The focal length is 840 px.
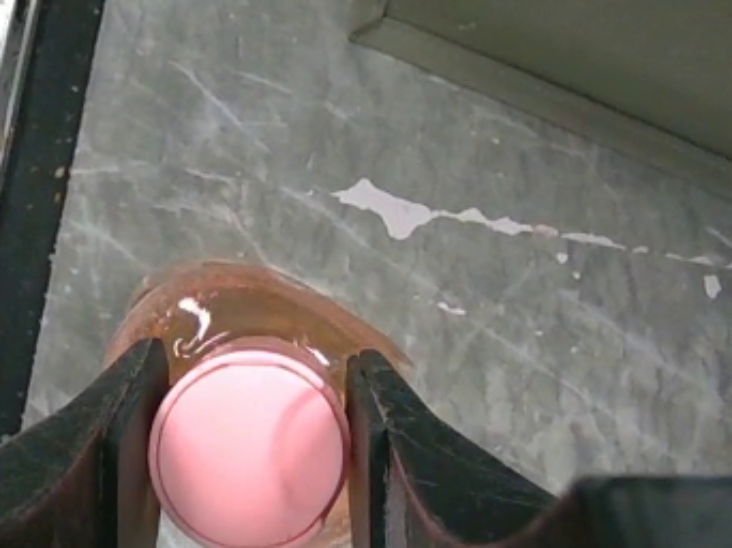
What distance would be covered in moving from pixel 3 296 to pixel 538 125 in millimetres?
224

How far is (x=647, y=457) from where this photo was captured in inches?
13.22

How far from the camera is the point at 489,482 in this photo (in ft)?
0.28

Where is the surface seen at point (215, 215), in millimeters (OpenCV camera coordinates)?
(-59, -23, 323)

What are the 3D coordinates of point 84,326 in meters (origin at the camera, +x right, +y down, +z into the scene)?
(-0.109, 0.020, 0.317)

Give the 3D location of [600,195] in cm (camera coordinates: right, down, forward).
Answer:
(9.1, -3.1, 33.7)

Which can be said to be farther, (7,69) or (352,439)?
(7,69)

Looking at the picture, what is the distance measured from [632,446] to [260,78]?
0.667 feet

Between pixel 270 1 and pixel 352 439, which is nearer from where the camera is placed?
pixel 352 439

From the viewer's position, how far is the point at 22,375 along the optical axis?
1.074 feet

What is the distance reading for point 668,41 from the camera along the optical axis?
0.26 m

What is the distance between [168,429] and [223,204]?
0.692ft

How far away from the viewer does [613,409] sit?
1.099ft

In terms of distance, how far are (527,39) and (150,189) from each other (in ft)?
0.49

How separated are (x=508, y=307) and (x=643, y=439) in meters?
0.07

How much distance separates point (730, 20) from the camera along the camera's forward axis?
9.16 inches

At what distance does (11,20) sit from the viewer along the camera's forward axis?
322 mm

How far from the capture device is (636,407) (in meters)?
0.34

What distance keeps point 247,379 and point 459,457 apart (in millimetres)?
38

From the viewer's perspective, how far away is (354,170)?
0.33 m
